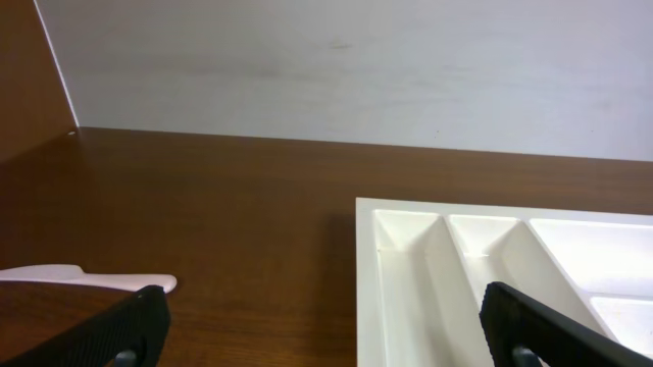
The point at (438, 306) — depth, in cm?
Roughly 30.8 cm

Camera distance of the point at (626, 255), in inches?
Roughly 13.6 in

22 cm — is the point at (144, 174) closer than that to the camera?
Nope

